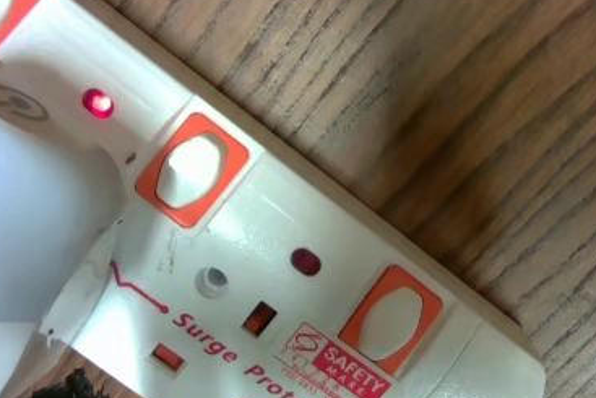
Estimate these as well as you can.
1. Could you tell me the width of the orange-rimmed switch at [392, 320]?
Something like 1.6cm.
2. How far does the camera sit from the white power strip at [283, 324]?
I'd say 11.8cm.
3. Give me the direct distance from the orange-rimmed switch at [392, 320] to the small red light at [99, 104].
roughly 7.8cm
